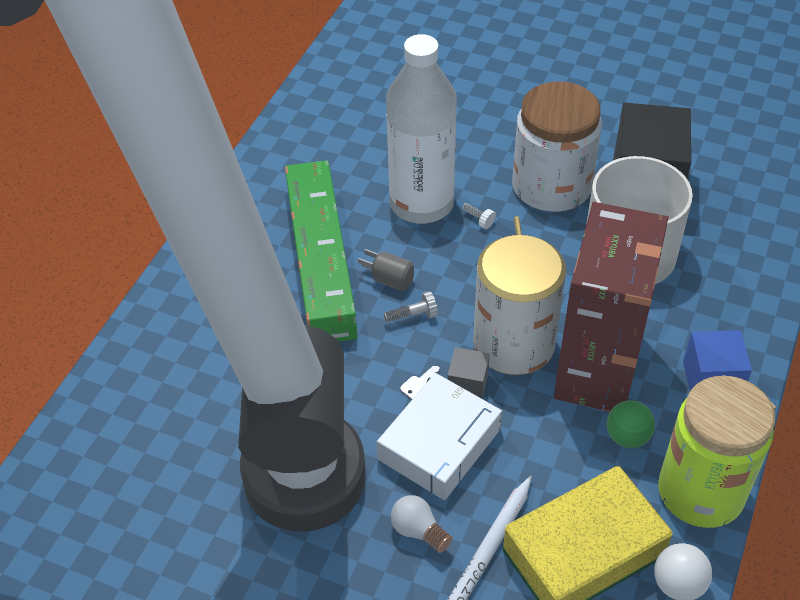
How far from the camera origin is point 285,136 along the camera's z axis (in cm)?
122.5

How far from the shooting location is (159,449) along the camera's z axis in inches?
38.49

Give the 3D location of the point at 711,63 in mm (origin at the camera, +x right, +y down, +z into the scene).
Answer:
(350, -265, 1290)

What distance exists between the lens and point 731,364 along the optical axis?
972 millimetres

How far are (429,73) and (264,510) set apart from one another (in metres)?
0.41

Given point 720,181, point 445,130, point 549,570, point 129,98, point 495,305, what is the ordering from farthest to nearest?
1. point 720,181
2. point 445,130
3. point 495,305
4. point 549,570
5. point 129,98

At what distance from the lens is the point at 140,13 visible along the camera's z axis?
1.863ft

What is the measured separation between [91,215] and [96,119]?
0.26 m

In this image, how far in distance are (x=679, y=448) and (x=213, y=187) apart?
0.42 meters

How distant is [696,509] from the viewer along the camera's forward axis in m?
0.90

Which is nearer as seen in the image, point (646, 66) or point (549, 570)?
point (549, 570)

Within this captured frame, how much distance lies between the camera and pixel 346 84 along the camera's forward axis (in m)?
1.28

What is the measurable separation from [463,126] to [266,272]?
1.797 feet

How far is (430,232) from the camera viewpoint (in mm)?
1132

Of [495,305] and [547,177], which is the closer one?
[495,305]

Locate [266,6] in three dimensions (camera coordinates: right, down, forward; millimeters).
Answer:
(-282, -620, 2428)

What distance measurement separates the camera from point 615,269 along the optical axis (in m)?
0.89
